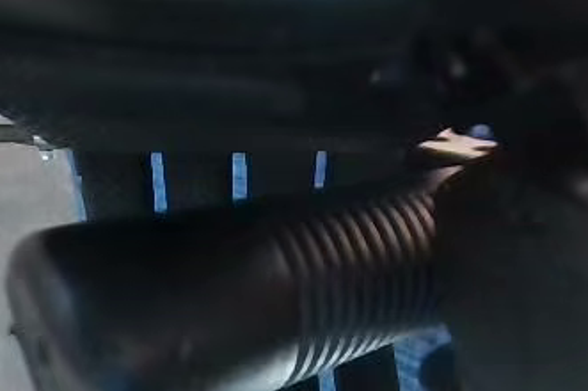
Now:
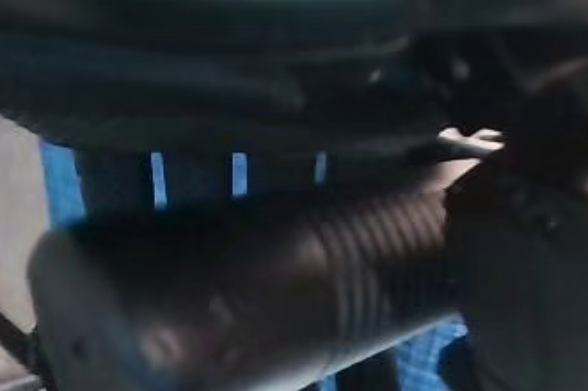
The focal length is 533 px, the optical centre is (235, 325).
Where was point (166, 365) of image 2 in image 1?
moved
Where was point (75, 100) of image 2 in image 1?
on the gripper
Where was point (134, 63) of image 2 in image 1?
on the gripper
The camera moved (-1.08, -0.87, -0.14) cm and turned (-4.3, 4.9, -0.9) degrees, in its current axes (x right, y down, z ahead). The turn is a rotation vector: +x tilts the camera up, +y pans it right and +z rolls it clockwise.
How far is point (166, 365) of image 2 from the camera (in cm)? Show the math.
Same point in image 1: it moved, so can't triangulate
Depth ≈ 6.6 cm
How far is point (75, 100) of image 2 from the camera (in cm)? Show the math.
Same point in image 1: it moves with the camera, so can't triangulate
Depth ≈ 5.9 cm
